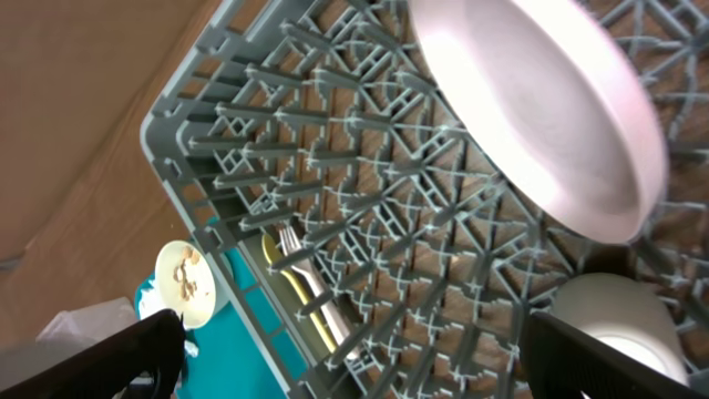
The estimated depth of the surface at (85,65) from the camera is 18 inches.
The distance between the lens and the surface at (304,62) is 15 inches.
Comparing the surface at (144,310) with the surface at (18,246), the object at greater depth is the surface at (18,246).
